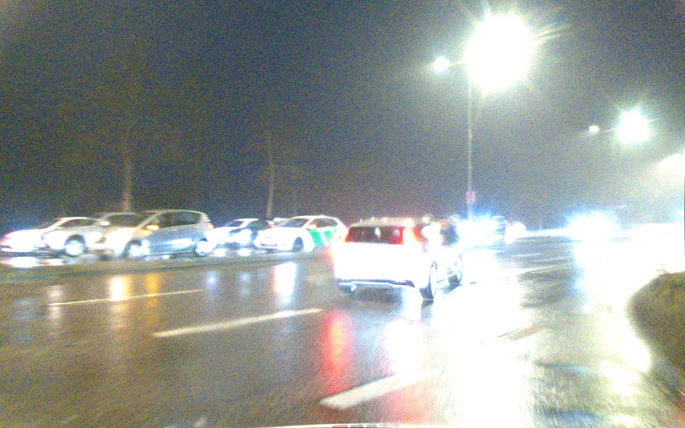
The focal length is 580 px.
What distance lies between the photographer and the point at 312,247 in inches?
908

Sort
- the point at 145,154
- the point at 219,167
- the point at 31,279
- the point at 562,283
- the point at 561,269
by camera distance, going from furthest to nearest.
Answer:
the point at 219,167
the point at 145,154
the point at 561,269
the point at 562,283
the point at 31,279

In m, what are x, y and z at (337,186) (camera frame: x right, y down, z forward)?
(-1.05, -2.35, 58.56)

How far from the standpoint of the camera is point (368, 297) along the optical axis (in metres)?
10.8

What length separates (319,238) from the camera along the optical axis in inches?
913

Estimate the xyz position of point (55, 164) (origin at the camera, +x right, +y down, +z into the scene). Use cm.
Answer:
(-2031, -301, 3998)

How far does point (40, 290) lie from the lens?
10961mm

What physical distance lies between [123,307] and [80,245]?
37.4 feet

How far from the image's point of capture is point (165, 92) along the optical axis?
32330 millimetres

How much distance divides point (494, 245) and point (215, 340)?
80.8ft

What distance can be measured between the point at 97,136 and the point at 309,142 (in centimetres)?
2471

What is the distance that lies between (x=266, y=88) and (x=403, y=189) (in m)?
39.5

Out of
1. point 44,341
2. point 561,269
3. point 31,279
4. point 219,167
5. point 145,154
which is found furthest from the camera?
point 219,167

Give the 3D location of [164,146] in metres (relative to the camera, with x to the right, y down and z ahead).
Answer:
(-10.07, -3.37, 31.61)

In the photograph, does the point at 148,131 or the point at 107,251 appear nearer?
the point at 107,251

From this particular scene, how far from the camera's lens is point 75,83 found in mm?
30756

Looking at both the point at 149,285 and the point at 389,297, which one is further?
the point at 149,285

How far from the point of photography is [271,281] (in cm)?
1287

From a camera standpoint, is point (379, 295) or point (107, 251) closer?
point (379, 295)

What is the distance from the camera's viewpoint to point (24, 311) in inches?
343

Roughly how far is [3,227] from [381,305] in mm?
20197

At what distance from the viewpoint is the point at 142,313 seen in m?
8.64

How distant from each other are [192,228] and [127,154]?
15.1 metres
